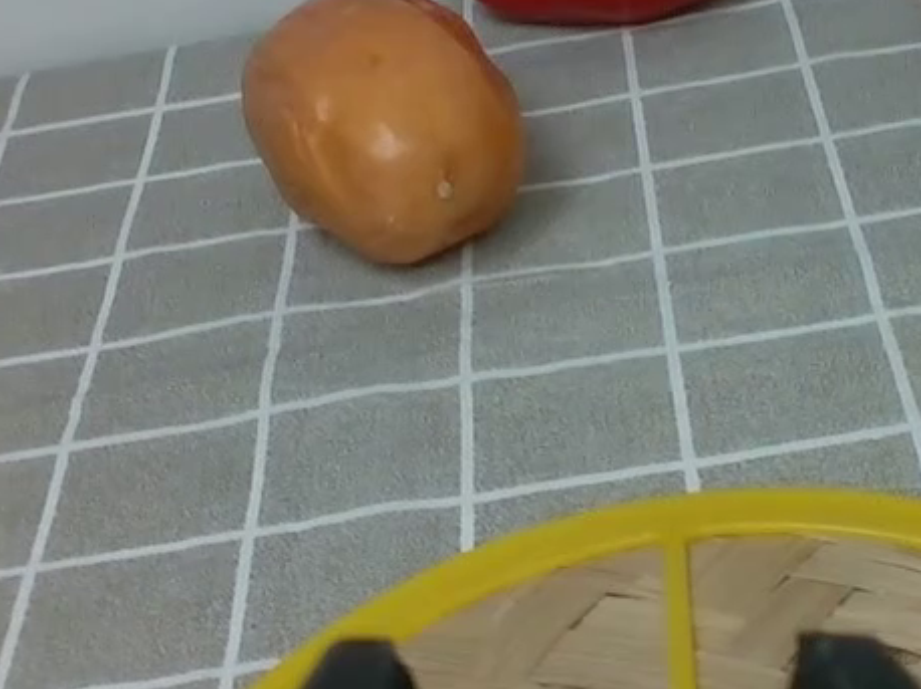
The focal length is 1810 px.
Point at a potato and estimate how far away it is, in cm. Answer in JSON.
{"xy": [377, 97], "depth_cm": 39.5}
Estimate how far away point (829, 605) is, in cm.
29.9
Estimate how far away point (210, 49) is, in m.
0.518
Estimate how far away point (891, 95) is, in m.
0.441
